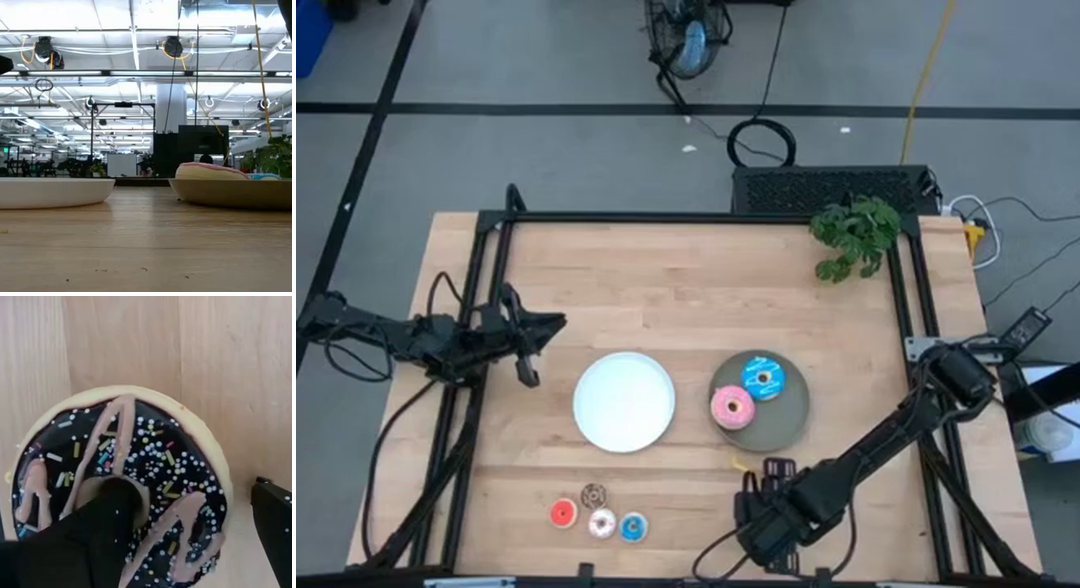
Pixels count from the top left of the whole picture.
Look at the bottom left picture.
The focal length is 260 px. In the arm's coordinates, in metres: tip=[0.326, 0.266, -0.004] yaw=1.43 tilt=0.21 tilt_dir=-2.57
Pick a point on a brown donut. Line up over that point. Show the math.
Brown donut: pixel (119, 479)
Where the gripper would land: (193, 487)
Error right in the image ≈ -0.022 m
Error up in the image ≈ 0.012 m
Image right, in the arm's axes = (cos(yaw), sin(yaw)) = (cos(1.43), sin(1.43)) = (0.140, 0.990)
Image up, in the arm's axes = (-sin(yaw), cos(yaw)) = (-0.990, 0.140)
Move = error right × image right + error up × image up = -0.022 × (0.140, 0.990) + 0.012 × (-0.990, 0.140) = (-0.015, -0.020) m
New position = tip + move = (0.326, 0.266) + (-0.015, -0.020) = (0.311, 0.246) m
Length of the move = √((-0.015)² + (-0.020)²) = 0.025 m
Lined up already (within 0.02 m)? 0.025 ≥ 0.02, so no
